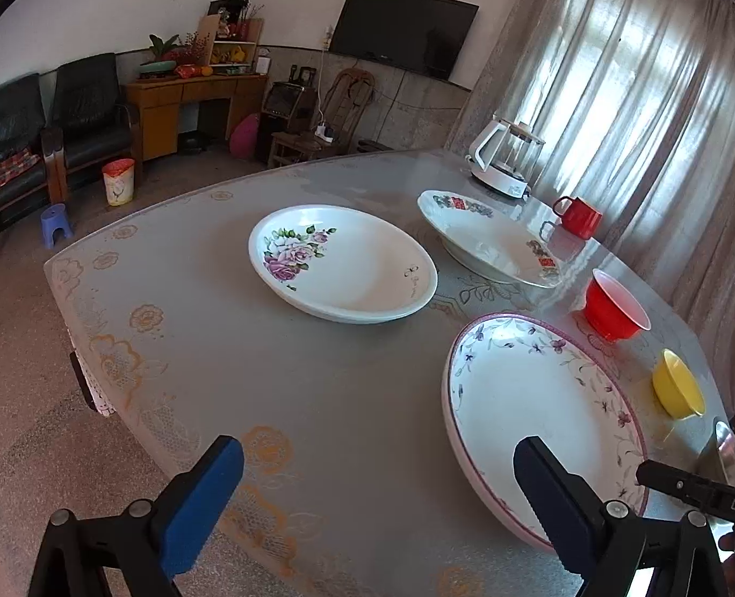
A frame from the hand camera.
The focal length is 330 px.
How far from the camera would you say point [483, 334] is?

239 millimeters from the camera.

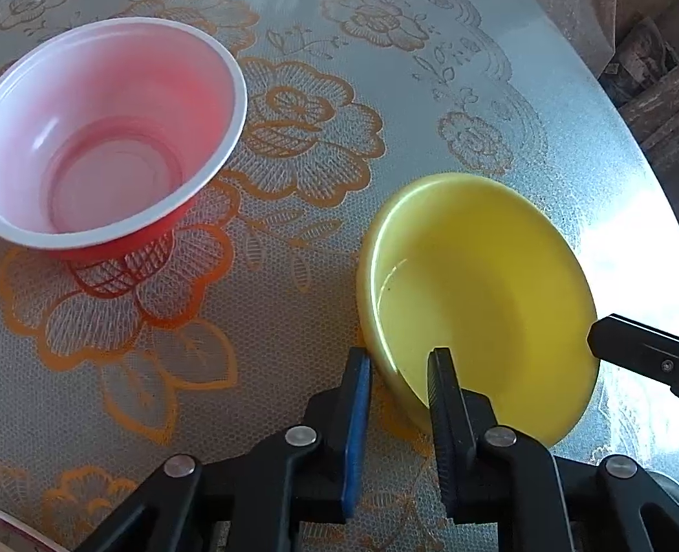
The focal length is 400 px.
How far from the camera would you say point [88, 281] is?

141 millimeters from the camera.

